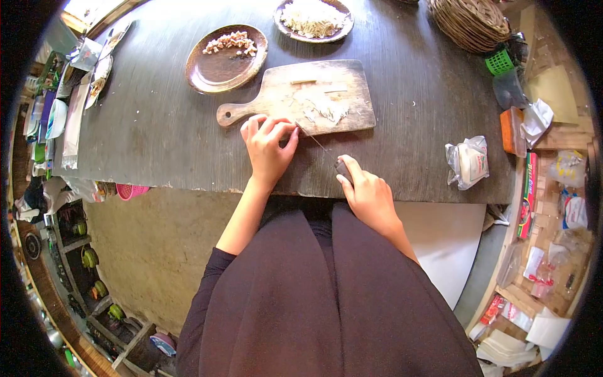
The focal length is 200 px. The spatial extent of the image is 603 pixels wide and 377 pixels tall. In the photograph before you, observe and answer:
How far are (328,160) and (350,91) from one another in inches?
6.04

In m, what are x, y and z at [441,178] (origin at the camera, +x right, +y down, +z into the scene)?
(0.343, -0.021, 0.401)

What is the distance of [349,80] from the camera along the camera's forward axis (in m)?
0.36

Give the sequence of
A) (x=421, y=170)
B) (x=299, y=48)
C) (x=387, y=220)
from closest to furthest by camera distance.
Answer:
1. (x=387, y=220)
2. (x=299, y=48)
3. (x=421, y=170)

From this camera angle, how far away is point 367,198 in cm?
29.2

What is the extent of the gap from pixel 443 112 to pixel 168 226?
1.97m

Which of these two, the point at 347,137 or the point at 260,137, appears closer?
the point at 260,137

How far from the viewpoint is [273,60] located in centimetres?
36.0

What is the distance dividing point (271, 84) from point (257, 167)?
0.17 meters

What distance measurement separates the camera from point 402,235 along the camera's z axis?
288 millimetres

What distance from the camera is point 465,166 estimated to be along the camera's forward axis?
0.38 metres

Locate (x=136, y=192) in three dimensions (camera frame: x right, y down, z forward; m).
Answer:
(-1.393, 0.051, 1.162)

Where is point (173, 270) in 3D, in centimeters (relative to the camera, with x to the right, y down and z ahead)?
(-125.5, 80.6, 141.9)

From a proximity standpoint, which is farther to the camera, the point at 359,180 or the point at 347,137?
the point at 347,137

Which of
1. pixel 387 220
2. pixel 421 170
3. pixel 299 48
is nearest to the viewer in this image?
pixel 387 220

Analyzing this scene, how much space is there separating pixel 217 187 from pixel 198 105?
193 mm

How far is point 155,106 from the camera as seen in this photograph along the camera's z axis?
35.7 centimetres

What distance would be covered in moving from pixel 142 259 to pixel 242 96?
210.7 centimetres

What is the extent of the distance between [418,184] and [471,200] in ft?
0.84

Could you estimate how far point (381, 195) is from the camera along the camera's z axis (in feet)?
0.97

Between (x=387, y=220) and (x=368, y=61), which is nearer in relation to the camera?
(x=387, y=220)

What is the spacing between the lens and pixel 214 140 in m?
0.37

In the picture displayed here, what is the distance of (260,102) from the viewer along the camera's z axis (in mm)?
354
